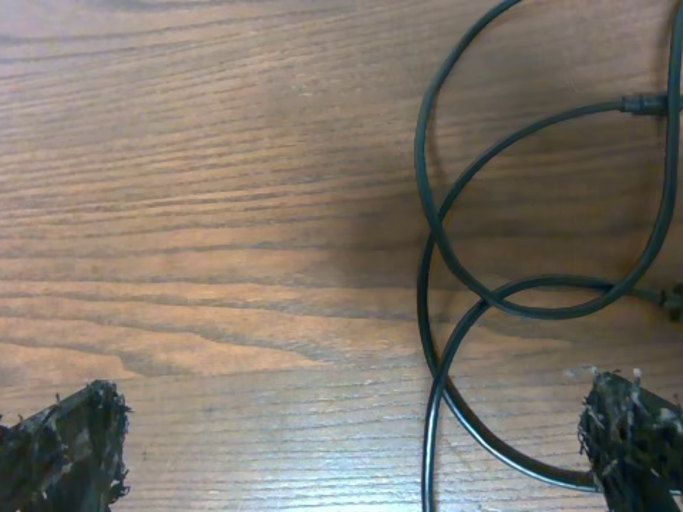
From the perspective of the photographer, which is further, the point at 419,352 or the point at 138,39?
the point at 138,39

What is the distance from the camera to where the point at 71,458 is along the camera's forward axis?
0.262 ft

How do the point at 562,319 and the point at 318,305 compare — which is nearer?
the point at 562,319

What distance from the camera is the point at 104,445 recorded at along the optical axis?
8.9 centimetres

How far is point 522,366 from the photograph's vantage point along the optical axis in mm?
194

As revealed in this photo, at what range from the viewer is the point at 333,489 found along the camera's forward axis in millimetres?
197

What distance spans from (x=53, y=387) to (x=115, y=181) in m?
0.113

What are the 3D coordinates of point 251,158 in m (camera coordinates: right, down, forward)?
(-0.048, -0.051, 0.244)

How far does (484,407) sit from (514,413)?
0.012 metres

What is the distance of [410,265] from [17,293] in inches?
8.44

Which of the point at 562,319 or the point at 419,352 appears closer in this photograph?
the point at 562,319

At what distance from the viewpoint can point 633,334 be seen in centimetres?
18.9

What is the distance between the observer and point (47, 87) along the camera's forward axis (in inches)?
11.22

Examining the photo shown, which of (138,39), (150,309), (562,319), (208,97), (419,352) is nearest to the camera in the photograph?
(562,319)

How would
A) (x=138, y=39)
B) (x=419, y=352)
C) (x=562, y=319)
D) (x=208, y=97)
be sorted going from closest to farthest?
(x=562, y=319)
(x=419, y=352)
(x=208, y=97)
(x=138, y=39)

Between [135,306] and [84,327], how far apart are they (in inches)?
1.21

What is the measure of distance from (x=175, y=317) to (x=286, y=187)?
0.086m

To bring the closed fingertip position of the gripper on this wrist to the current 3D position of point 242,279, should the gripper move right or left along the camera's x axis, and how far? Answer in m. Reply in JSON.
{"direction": "left", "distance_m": 0.049}

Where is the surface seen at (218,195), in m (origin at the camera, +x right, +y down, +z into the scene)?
(-0.065, -0.032, 0.243)

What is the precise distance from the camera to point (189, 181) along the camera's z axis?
24.8 cm

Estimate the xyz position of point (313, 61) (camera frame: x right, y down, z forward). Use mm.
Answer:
(-15, -106, 251)

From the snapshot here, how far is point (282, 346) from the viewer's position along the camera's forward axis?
0.712 feet

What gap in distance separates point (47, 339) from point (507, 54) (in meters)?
0.279

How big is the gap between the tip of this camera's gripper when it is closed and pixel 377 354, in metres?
0.114

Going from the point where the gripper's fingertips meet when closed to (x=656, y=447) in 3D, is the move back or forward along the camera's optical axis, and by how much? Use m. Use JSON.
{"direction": "back", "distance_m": 0.026}

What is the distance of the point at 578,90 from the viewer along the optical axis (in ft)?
0.712

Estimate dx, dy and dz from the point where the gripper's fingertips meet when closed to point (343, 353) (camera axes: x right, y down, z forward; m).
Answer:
(0.001, 0.010, 0.115)
